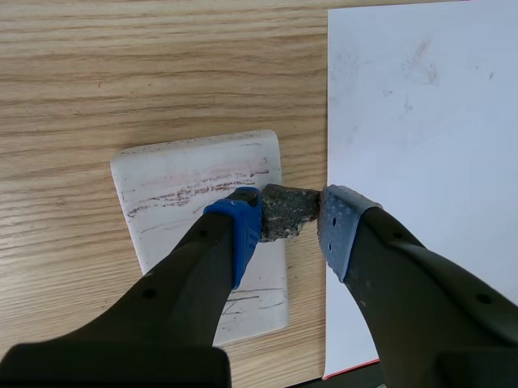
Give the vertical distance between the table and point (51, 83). 0.0 inches
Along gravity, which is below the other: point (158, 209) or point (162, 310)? Point (158, 209)
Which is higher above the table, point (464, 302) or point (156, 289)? Point (464, 302)
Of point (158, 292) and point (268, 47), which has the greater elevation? Point (158, 292)
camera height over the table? 4.8 inches
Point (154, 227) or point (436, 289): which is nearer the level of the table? Point (154, 227)
